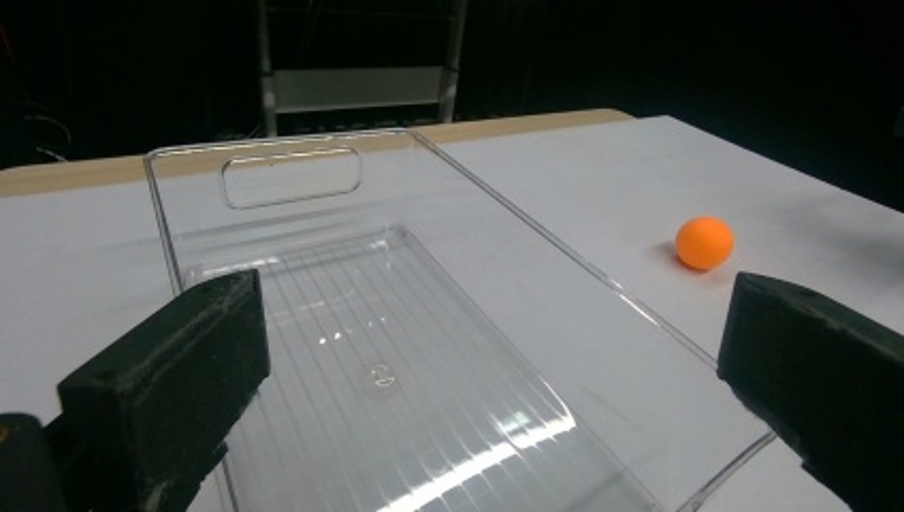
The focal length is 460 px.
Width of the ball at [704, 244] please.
3.8 centimeters
